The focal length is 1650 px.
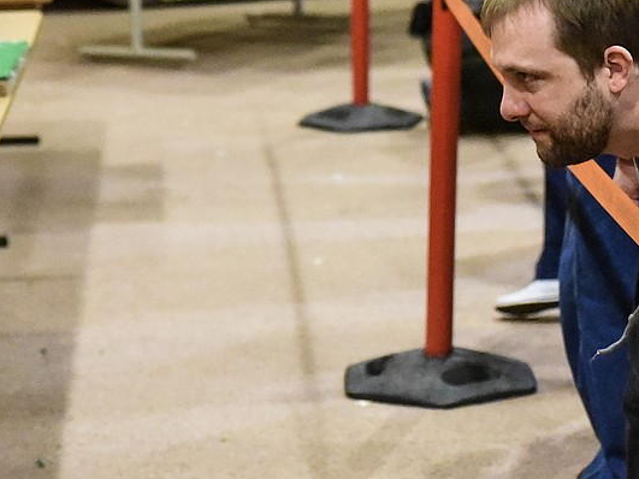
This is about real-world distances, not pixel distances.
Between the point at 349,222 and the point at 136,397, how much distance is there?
1613 mm

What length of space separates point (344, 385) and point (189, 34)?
483 cm

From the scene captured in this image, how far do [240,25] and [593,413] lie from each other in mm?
5809

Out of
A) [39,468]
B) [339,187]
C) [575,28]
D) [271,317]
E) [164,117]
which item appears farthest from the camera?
[164,117]

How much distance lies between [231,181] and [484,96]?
1162 mm

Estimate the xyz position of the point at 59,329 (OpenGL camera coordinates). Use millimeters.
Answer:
(-712, -245, -4489)

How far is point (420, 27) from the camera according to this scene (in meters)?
5.86

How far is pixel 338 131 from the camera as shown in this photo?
6.65 metres

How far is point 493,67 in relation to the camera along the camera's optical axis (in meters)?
2.15

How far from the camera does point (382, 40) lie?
27.7 feet

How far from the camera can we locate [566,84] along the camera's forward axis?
2.06 m

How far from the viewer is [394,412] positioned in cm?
386

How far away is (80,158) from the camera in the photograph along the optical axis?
20.7 ft

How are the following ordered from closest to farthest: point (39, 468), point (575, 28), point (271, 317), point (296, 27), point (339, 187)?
point (575, 28), point (39, 468), point (271, 317), point (339, 187), point (296, 27)

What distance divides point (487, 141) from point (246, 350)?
8.04 ft

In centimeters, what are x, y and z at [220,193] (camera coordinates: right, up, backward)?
(-35, 16, -581)

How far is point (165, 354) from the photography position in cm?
429

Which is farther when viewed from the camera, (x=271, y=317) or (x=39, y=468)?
(x=271, y=317)

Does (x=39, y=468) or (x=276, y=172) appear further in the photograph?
(x=276, y=172)

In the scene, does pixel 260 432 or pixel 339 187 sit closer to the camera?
pixel 260 432

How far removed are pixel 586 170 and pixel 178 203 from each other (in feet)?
10.6

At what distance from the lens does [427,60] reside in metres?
7.60

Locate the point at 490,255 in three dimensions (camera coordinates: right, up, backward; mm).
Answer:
(528, -51, -5107)
